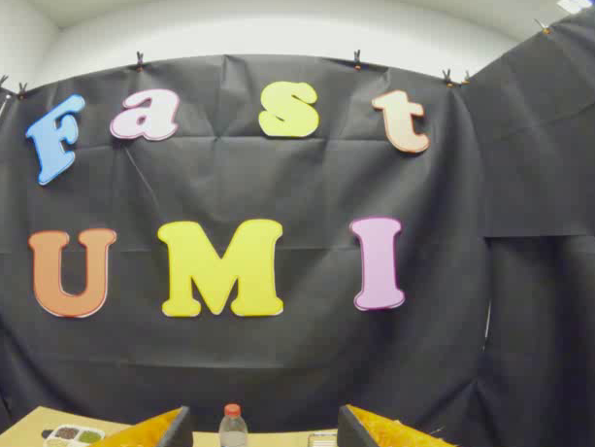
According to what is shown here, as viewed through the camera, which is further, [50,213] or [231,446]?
[50,213]

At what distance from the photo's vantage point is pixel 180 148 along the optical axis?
89.0cm

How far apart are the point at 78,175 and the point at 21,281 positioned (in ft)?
1.441

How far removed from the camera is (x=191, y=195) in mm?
869

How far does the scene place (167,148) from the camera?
883mm

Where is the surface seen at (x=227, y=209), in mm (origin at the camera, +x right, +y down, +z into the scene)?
(-197, -49, 881)

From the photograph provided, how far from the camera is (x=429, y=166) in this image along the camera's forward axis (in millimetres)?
999

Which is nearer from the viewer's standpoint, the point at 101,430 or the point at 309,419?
the point at 101,430

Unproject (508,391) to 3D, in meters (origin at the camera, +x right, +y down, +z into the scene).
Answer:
(0.702, 0.559, 0.680)

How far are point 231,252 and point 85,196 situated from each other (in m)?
0.511

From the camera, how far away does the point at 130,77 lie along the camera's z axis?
90.2 centimetres

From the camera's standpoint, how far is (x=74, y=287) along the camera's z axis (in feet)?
2.457

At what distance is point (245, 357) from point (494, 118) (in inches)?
50.27

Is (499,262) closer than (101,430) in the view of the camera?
No

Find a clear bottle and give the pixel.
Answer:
(234, 440)

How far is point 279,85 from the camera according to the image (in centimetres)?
98.6

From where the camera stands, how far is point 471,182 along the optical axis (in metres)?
0.991

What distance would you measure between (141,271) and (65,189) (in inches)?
16.39
